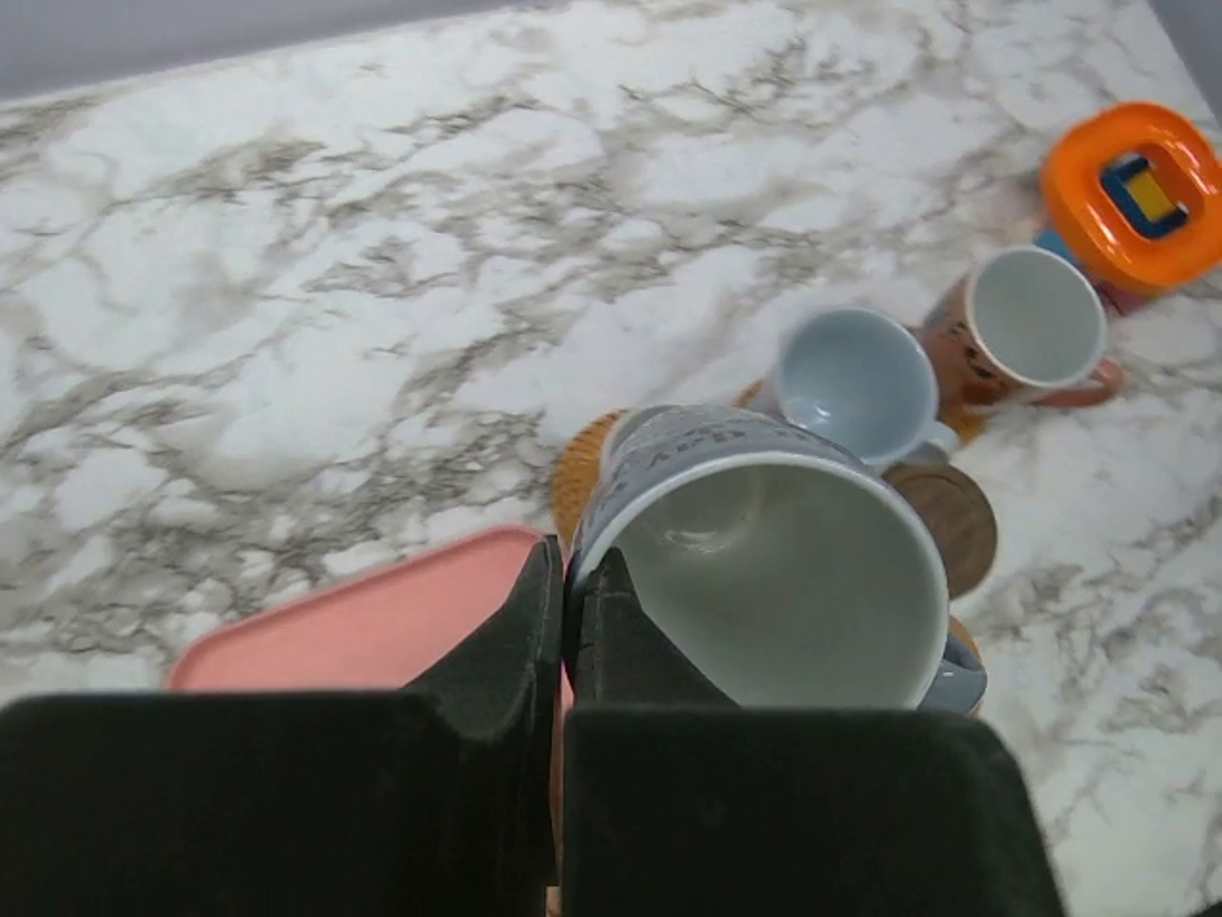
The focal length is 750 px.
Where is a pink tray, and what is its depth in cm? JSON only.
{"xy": [371, 631], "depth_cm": 41.0}
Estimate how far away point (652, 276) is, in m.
0.49
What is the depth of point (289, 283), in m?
0.45
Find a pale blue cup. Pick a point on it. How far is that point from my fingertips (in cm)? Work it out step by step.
Where the fingertips would meet: pixel (584, 562), depth ≈ 14.9 cm
Pale blue cup: pixel (854, 381), depth ≈ 42.4 cm
Forward = object depth - fingertip depth = 42.4 - 14.9 = 27.5 cm
Right of the fingertips ≈ 14.2 cm
Down from the fingertips ≈ -6.8 cm
Total distance = √(forward² + right² + down²) = √(27.5² + 14.2² + (-6.8)²) = 31.7 cm
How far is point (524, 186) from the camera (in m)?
0.49
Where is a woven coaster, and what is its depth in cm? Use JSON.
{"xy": [575, 478], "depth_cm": 44.4}
